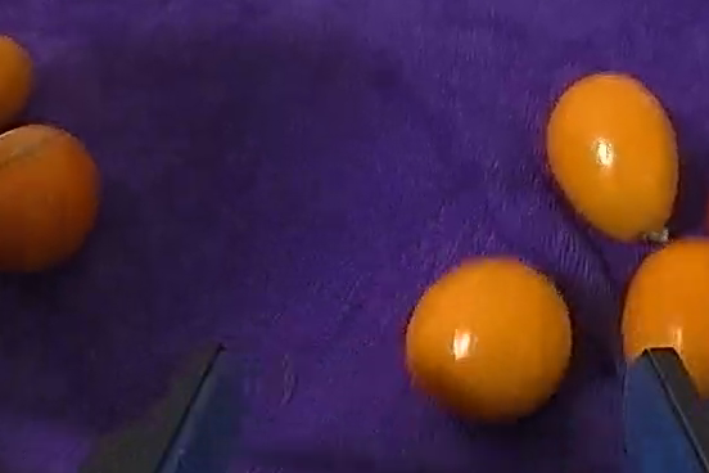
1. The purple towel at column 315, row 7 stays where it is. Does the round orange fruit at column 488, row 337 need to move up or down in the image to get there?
Up
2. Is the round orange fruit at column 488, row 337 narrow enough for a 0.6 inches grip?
No
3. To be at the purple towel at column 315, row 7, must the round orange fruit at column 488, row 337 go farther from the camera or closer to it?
Farther
